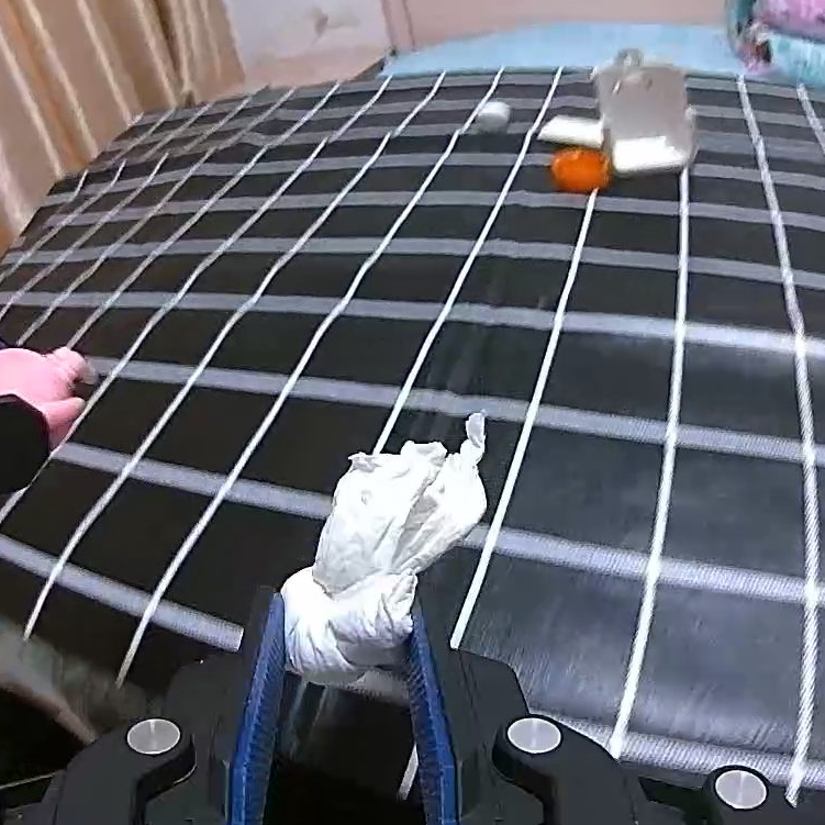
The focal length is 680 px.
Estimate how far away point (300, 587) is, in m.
0.125
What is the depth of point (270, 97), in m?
0.557
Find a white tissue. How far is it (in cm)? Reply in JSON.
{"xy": [402, 508], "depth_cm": 12.0}
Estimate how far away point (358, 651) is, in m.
0.116
